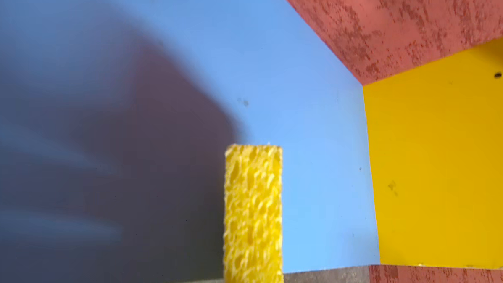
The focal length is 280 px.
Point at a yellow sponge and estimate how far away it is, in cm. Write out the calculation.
Pixel: (253, 207)
Endpoints: (225, 279), (283, 279)
Size in the image = 283 - 225 = 58 px
Physical size ≈ 1.5 cm
Distance from the camera = focal length · physical size / size in the image = 280 · 1.5 / 58 = 7.2 cm
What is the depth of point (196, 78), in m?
0.146
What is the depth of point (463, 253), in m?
0.261
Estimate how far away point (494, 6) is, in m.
0.390
